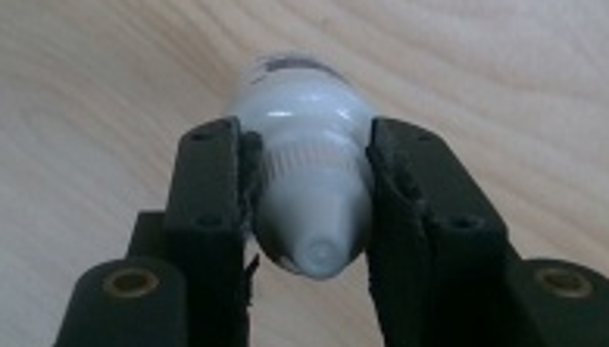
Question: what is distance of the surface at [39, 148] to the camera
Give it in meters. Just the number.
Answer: 0.227

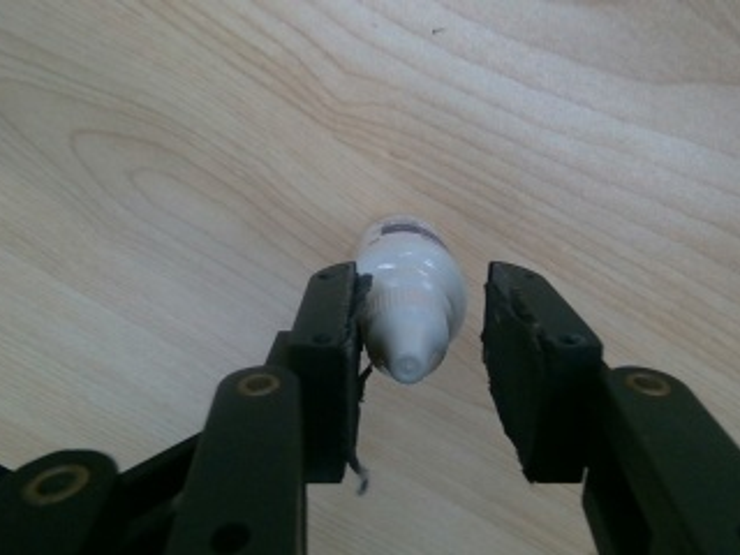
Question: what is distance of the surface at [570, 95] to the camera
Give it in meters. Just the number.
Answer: 0.150

